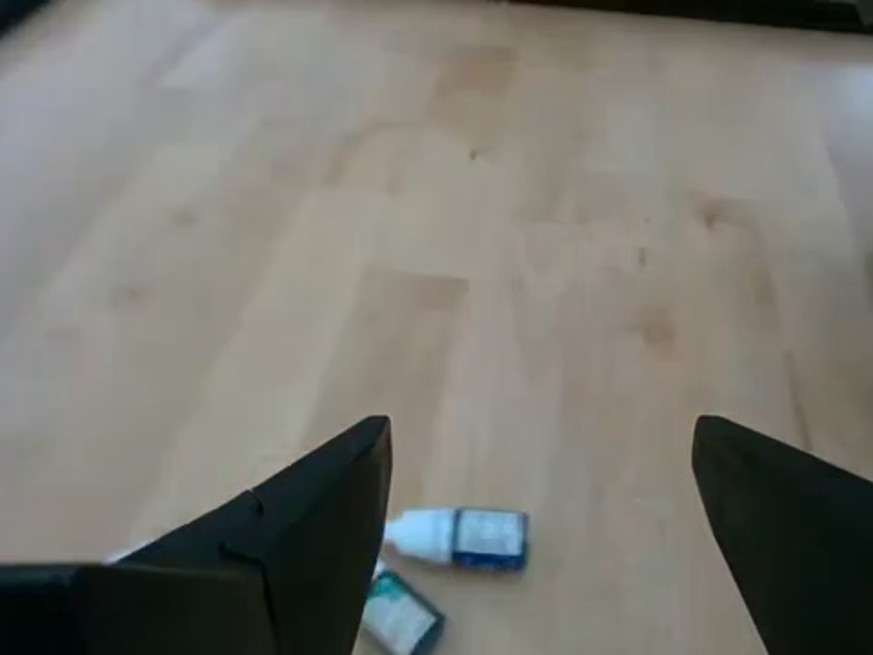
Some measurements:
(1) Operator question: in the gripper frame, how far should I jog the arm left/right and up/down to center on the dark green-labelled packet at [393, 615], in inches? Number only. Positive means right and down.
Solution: -1.4, 3.1
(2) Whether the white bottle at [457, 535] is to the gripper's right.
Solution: No.
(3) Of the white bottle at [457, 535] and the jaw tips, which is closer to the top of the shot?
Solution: The jaw tips.
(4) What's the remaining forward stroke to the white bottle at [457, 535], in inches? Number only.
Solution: 2.2
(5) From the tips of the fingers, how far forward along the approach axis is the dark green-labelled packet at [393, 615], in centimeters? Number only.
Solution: 3.5
